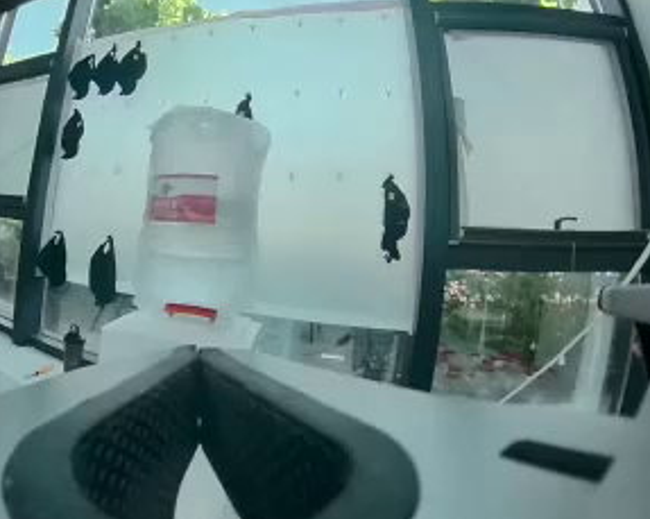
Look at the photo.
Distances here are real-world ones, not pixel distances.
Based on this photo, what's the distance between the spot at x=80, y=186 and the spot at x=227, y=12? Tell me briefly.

Estimated: 1.11 m.

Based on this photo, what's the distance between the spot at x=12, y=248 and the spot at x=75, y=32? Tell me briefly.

Estimated: 1.30 m.

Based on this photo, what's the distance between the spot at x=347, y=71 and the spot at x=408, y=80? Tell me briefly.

Estimated: 0.23 m.

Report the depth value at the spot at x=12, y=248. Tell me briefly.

Roughly 1.36 m.

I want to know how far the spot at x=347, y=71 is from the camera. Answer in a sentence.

I'd say 1.23 m.

